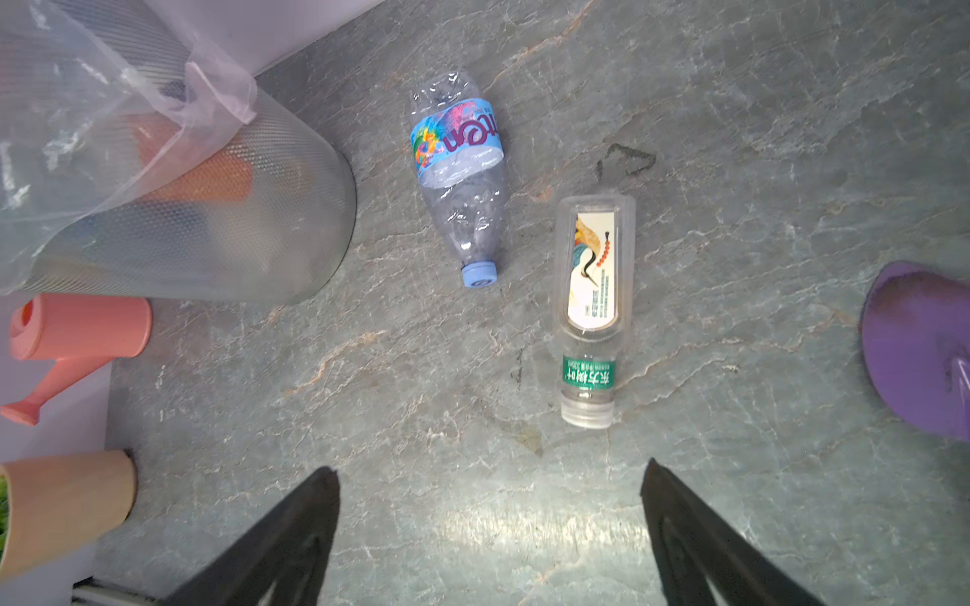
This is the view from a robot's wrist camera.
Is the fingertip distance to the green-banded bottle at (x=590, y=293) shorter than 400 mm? yes
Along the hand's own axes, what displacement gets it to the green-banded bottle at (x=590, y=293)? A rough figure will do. right 73 mm, down 21 mm, forward 157 mm
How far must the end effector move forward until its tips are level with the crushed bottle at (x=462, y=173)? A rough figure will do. 264 mm
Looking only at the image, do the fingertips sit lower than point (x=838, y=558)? no
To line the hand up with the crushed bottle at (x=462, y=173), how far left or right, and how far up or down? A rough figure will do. left 26 mm, up 41 mm
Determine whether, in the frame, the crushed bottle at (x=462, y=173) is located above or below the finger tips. above
